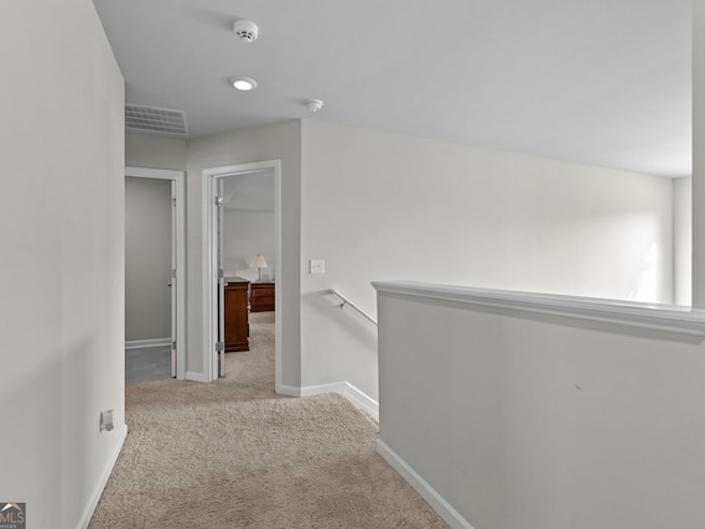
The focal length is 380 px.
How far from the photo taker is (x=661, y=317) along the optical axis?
3.02ft

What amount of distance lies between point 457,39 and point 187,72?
5.47 feet

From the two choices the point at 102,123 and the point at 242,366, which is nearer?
the point at 102,123

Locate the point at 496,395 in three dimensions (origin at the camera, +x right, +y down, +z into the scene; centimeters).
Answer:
(53, 48, 142)

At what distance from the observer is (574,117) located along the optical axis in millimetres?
3313

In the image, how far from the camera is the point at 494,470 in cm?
141

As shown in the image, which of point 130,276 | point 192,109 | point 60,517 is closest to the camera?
point 60,517

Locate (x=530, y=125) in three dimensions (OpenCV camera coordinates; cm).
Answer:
(162, -126, 351)

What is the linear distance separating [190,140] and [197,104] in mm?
863

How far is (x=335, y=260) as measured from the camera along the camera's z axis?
335 centimetres

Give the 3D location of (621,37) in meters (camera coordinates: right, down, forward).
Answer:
(1.47, -1.24, 2.13)

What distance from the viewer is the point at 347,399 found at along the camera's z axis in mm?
3138

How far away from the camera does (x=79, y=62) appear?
1.56 metres

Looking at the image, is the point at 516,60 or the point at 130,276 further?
the point at 130,276

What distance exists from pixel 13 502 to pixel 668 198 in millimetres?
7538

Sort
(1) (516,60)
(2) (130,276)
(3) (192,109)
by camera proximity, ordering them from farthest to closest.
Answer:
1. (2) (130,276)
2. (3) (192,109)
3. (1) (516,60)

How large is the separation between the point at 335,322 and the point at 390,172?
1513mm

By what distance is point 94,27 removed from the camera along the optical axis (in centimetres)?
176

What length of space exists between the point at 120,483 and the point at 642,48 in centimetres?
374

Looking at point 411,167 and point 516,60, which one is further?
point 411,167

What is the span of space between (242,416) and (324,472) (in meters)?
0.98

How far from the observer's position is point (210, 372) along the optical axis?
11.7 feet

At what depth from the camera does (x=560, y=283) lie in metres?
4.79
